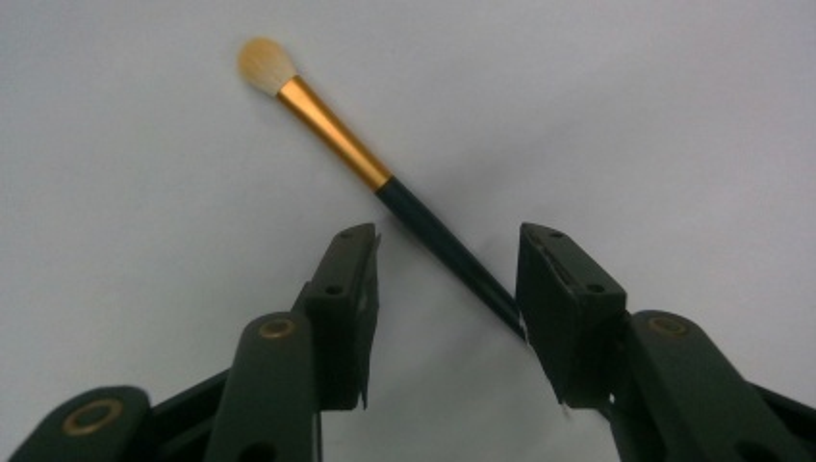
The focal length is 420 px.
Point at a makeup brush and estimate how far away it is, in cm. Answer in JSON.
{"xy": [268, 70], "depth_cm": 10.6}
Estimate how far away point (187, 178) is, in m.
0.110
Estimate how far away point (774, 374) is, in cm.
14.8
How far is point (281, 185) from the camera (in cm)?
11.4
